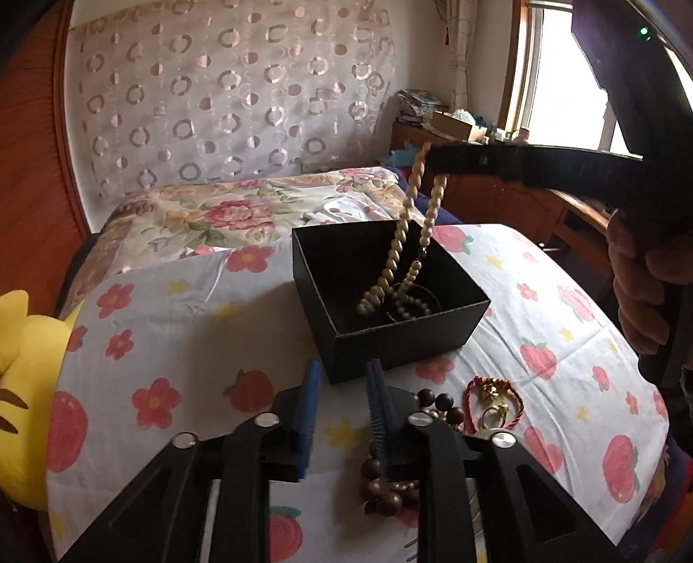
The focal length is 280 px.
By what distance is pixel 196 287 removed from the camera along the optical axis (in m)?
0.254

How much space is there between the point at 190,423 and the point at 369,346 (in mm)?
136

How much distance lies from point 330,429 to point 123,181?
2147mm

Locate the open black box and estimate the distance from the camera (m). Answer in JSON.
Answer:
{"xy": [345, 281], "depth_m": 0.275}

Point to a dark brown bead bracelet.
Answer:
(438,403)

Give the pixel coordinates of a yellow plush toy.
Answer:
[14,389]

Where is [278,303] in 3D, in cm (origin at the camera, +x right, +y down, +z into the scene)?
(-6.3, 2.0, 24.8)

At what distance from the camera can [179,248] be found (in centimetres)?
74.9

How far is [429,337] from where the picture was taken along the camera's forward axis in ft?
0.622

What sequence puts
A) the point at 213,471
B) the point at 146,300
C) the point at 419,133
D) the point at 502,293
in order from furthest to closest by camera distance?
the point at 419,133 → the point at 502,293 → the point at 146,300 → the point at 213,471

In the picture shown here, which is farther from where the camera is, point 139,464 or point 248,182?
point 248,182

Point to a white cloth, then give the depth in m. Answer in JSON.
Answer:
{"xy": [174, 335], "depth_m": 0.205}

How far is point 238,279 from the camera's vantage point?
0.269 metres

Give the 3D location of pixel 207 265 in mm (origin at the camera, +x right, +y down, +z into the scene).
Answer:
(-157, -20, 283)

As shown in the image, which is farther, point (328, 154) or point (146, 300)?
point (328, 154)

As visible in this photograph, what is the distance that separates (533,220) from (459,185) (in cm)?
57.4

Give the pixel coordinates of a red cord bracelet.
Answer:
(491,399)

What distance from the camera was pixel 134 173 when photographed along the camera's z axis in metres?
1.395

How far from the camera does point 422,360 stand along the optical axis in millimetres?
212

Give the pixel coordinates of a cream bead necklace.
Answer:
[395,254]

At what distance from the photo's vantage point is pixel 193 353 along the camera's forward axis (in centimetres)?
19.5

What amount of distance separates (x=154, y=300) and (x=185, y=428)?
0.148 metres

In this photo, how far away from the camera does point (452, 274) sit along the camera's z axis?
22.8 cm
